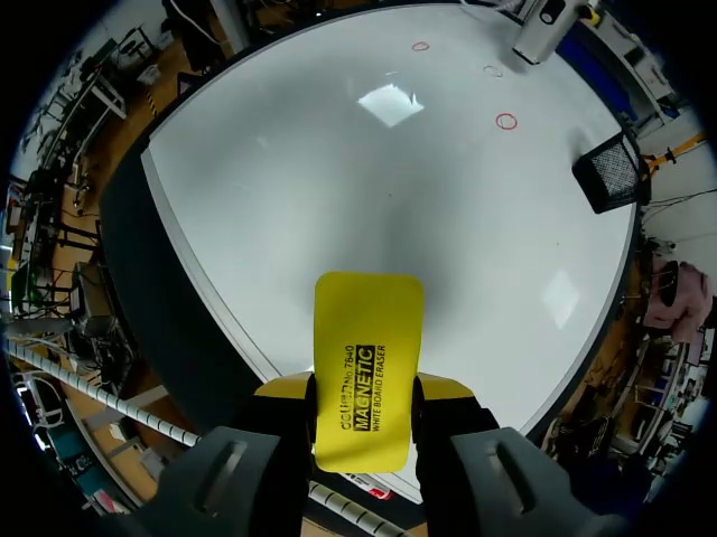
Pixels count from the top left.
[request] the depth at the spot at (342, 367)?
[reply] Around 9.2 centimeters
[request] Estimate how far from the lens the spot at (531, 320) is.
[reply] Around 17.6 centimeters
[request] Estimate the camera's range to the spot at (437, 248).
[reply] Around 17.9 centimeters
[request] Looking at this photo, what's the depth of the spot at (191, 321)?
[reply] Around 16.8 centimeters
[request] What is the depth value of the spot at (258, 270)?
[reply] Around 17.3 centimeters
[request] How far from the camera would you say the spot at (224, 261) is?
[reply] Around 17.3 centimeters
